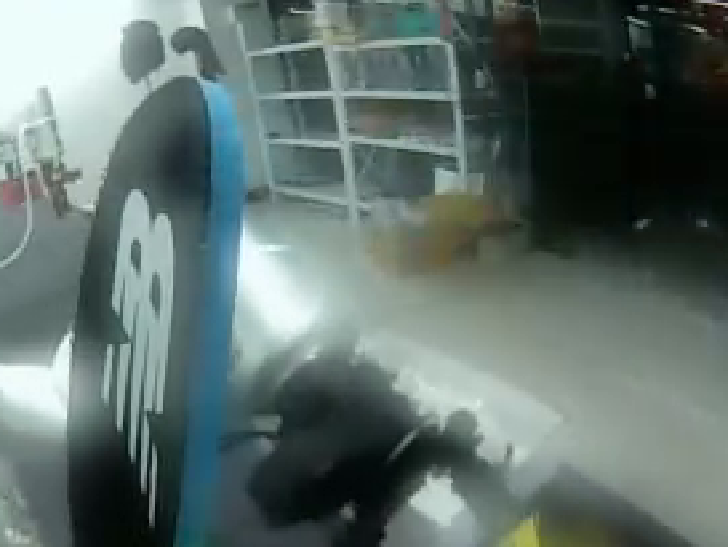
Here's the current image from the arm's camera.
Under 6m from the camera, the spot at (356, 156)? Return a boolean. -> true
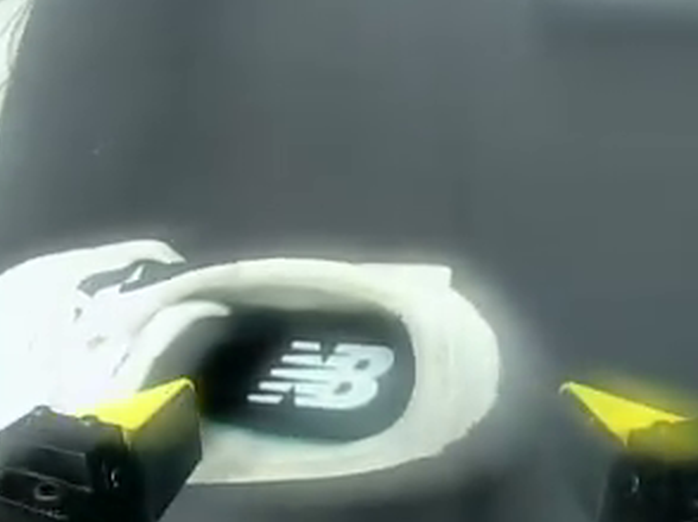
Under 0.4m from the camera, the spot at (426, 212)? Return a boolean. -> true
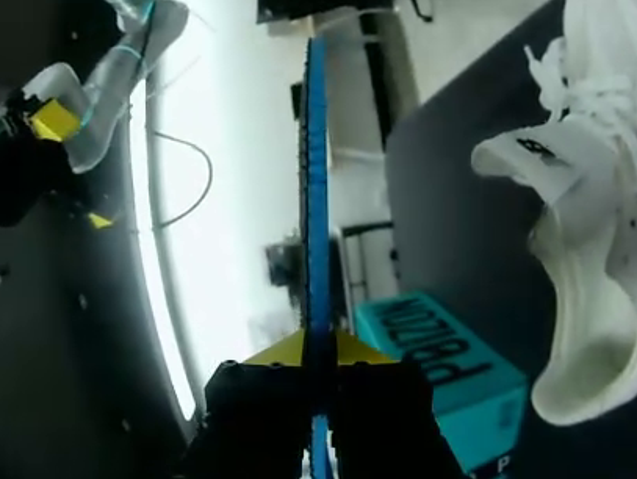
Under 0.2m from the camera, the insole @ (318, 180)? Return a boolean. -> true
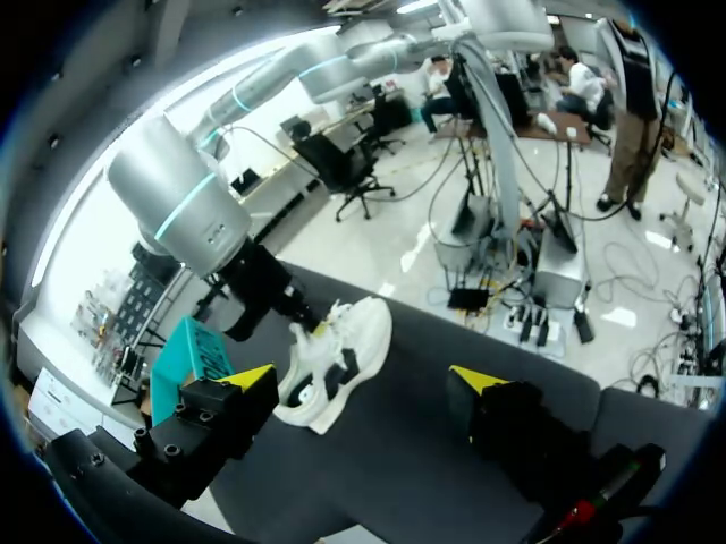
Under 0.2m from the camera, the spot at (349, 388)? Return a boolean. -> false
